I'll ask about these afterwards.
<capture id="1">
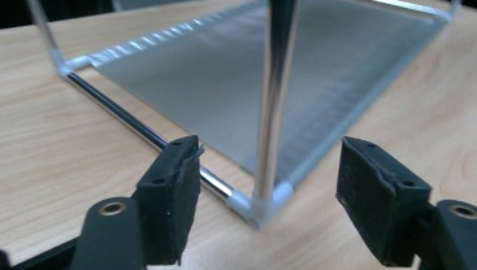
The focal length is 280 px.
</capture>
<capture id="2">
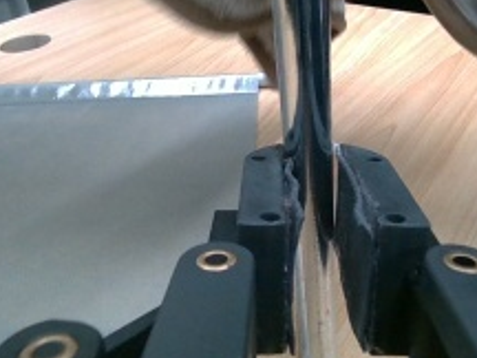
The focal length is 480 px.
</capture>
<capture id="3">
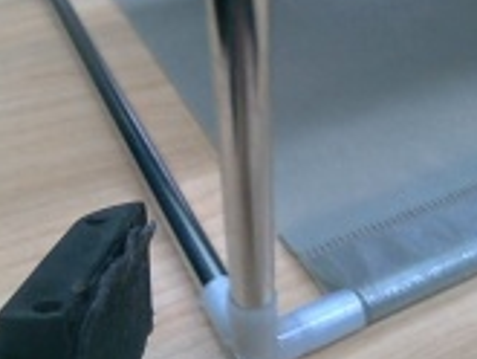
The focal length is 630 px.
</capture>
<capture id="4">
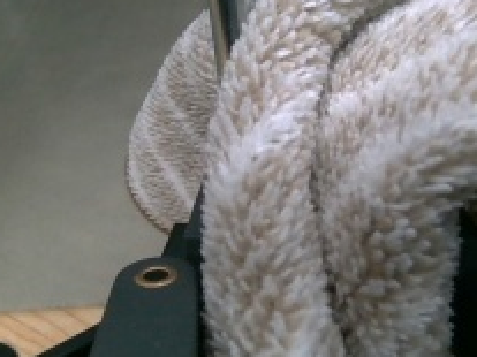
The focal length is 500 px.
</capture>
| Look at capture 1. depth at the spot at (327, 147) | 22.0 cm |
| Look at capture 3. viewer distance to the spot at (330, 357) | 15.7 cm |
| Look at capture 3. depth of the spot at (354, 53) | 27.1 cm |
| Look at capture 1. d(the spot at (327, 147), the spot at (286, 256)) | 9.7 cm |
